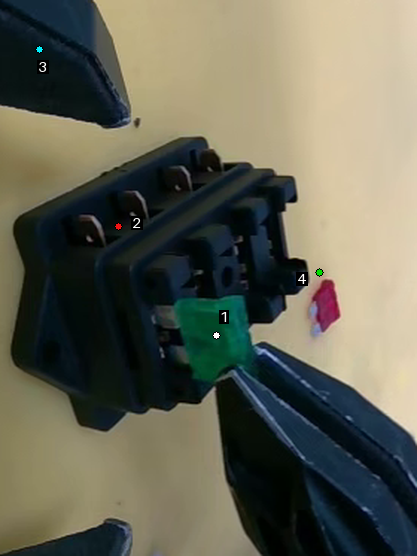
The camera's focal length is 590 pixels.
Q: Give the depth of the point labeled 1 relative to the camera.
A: 10.5 cm
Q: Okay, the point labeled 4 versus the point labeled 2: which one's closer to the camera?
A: The point labeled 2
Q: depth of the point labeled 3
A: 6.9 cm
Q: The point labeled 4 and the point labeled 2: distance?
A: 13.6 cm
